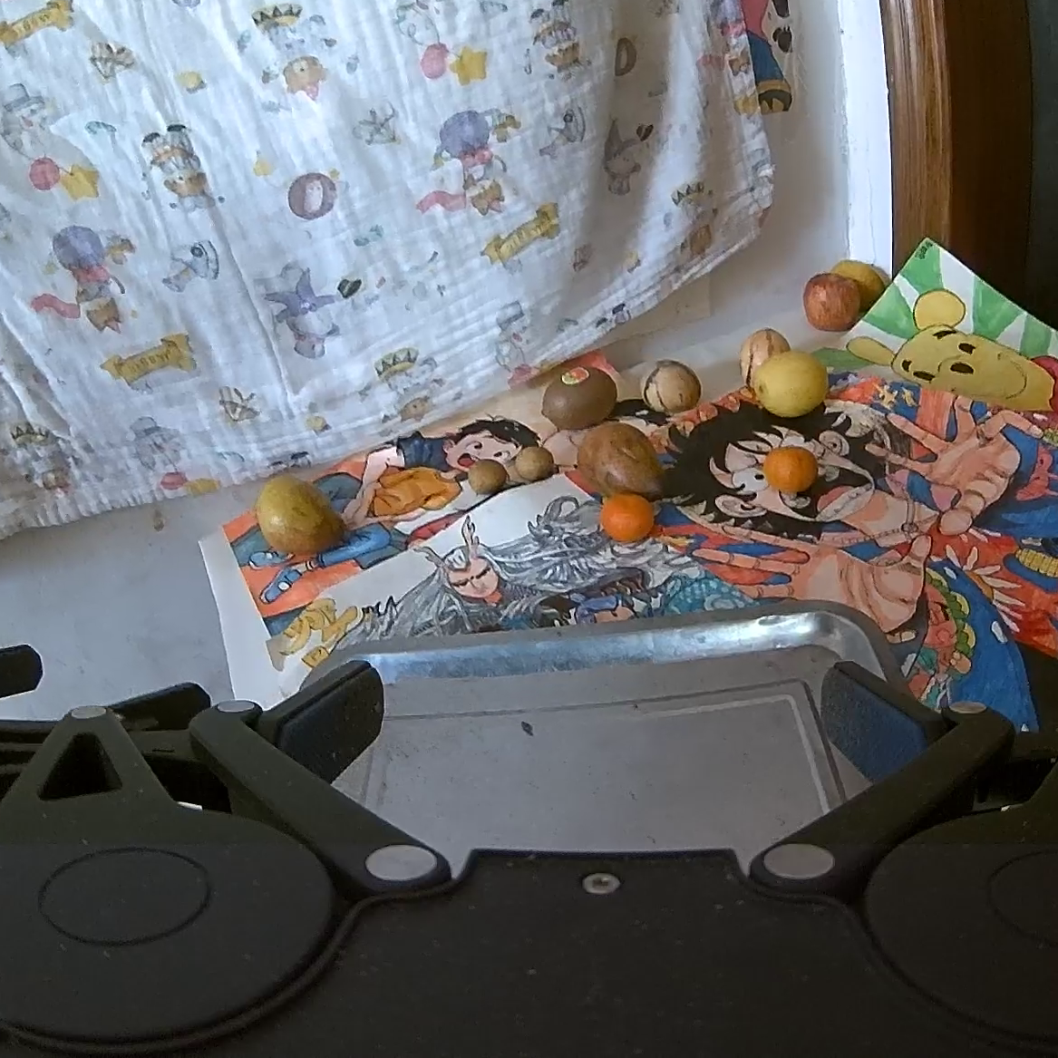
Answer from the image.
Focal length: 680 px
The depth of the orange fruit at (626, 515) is 434 millimeters.
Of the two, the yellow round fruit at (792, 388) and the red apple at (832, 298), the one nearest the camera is the yellow round fruit.
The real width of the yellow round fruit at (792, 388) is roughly 62 millimeters.
